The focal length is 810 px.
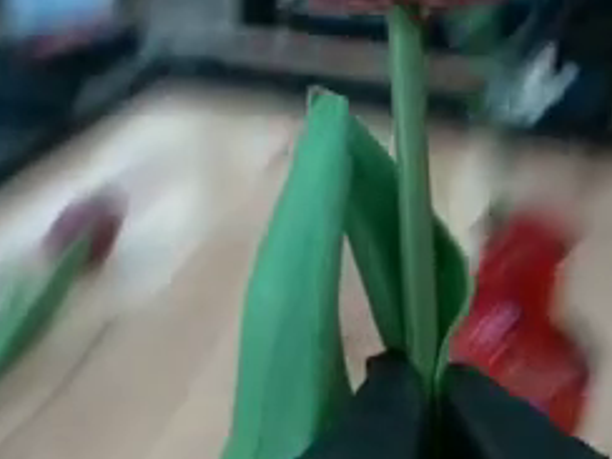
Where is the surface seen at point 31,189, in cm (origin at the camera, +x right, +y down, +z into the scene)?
(-17.1, -2.5, 52.0)

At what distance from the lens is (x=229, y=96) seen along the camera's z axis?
2.281 ft

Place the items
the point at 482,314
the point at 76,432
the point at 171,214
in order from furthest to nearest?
the point at 171,214, the point at 76,432, the point at 482,314

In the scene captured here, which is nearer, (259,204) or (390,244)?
(390,244)

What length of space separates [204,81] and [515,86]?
270mm

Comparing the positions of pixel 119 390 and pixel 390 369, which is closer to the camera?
pixel 390 369

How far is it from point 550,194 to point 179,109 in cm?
30.0

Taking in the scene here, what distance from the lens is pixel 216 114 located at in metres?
0.66

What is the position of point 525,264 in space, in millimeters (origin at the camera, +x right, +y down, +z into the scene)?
(63, 10, 228)

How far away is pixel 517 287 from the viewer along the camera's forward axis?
0.759 ft

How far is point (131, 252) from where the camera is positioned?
460 millimetres

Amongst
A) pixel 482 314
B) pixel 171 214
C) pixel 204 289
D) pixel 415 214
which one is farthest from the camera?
pixel 171 214

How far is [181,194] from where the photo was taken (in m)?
0.53

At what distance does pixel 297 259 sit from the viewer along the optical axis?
0.10m

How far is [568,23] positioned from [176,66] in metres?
0.33

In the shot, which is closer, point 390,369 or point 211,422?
point 390,369

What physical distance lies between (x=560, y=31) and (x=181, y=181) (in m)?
0.31

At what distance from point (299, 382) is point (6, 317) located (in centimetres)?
30.4

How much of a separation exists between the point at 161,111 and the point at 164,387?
344 millimetres

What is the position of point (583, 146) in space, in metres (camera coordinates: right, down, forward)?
(0.223, -0.066, 0.640)

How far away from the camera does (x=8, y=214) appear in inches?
19.34

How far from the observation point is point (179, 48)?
2.435 feet

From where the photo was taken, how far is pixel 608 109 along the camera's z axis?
637 mm
